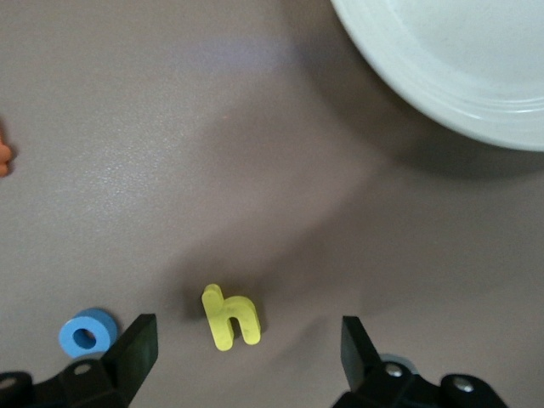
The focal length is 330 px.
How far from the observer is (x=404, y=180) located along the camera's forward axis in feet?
0.504

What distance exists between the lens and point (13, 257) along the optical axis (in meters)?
0.159

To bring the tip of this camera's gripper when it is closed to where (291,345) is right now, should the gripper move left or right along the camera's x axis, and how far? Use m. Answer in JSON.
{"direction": "right", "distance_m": 0.020}

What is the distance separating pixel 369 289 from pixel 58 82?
0.572 feet

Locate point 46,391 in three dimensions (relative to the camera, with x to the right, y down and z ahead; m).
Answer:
(-0.072, 0.059, 0.103)

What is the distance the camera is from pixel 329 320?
6.62 inches

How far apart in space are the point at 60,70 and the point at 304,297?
154 mm

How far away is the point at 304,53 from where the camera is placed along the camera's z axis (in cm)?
14.2

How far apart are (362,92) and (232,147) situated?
0.063m

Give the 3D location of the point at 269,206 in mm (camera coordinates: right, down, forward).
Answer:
(-2, 1, 156)

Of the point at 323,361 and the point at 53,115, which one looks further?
the point at 323,361

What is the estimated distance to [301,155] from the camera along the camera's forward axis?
0.497 feet

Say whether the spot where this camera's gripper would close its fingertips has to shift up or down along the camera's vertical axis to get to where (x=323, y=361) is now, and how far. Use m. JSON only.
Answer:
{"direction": "down", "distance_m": 0.023}

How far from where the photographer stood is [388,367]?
0.106 meters

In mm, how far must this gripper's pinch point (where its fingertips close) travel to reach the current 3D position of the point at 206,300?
26

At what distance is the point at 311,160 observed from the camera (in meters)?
0.152

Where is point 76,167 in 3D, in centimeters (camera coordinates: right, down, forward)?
(-9.2, -1.8, 15.1)

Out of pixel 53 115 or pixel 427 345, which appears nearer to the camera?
pixel 53 115

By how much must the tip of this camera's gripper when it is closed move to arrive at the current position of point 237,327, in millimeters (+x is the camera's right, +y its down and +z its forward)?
(-8, 3, 4)

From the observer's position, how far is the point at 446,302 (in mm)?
167

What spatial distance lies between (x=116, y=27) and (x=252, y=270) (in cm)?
12.5

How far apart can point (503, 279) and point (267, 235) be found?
0.121m

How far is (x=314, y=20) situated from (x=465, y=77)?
0.226ft

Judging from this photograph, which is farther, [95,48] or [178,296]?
[178,296]

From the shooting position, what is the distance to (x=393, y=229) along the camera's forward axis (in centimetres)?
15.9
